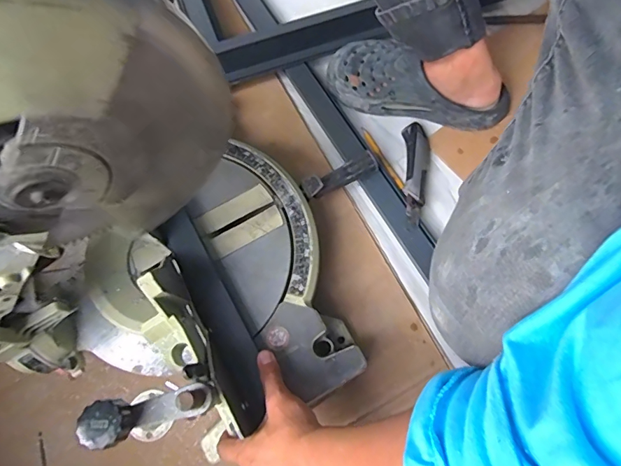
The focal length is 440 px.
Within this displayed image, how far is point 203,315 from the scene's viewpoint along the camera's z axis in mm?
512

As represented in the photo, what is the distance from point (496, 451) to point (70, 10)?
0.939 ft

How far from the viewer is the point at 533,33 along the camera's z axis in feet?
2.236

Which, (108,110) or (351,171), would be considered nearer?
(108,110)

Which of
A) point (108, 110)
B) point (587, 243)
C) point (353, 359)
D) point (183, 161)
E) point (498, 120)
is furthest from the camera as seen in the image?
point (498, 120)

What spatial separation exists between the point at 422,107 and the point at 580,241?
0.463 metres

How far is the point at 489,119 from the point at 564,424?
55.8 centimetres

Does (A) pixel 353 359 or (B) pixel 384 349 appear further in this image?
(B) pixel 384 349

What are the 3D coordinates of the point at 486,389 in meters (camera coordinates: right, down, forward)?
(0.084, 0.075, 0.203)

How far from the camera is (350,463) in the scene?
1.009ft

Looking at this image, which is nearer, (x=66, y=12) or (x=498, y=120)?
(x=66, y=12)

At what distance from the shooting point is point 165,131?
32.7cm

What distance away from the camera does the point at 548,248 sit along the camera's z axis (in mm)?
211

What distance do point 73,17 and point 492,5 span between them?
714 mm

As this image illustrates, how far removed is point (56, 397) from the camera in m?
0.575

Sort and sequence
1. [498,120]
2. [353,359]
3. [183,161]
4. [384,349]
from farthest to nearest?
[498,120] > [384,349] > [353,359] > [183,161]

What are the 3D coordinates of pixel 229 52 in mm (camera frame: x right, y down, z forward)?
(-116, -263, 651)

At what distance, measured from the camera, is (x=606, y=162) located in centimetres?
22.4

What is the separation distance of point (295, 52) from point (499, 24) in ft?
1.150

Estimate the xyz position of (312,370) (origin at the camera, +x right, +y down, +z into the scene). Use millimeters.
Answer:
(3, 154, 492)

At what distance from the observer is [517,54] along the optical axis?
68.6cm

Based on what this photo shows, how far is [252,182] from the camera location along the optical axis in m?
0.573

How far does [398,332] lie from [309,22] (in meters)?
0.469
